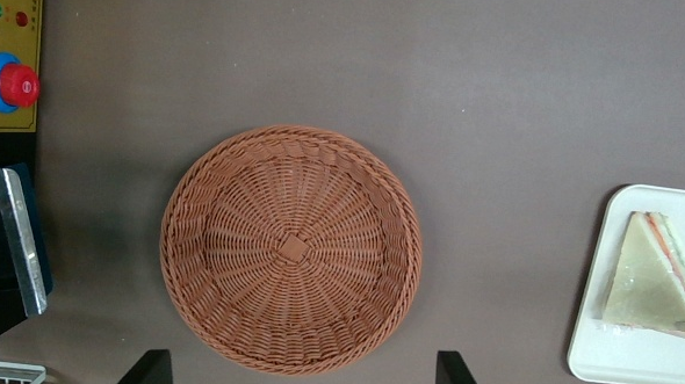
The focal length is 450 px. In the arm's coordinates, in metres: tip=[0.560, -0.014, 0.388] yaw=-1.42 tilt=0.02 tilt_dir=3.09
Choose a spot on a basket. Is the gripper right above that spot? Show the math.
Basket: pixel (289, 243)
Spot straight below the gripper: (330, 198)
Error right in the image ~ -0.050 m
Error up in the image ~ -0.055 m
Image right, in the arm's axes = (cos(yaw), sin(yaw)) = (cos(-1.42), sin(-1.42)) = (0.150, -0.989)
Image up, in the arm's axes = (-sin(yaw), cos(yaw)) = (0.989, 0.150)
Move = error right * image right + error up * image up = -0.050 * (0.150, -0.989) + (-0.055) * (0.989, 0.150) = (-0.062, 0.041) m
New position = tip + move = (0.560, -0.014) + (-0.062, 0.041) = (0.498, 0.027) m
Length of the move = sqrt((-0.062)**2 + 0.041**2) = 0.074 m
Lined up (within 0.02 m)? 0.074 >= 0.02, so no
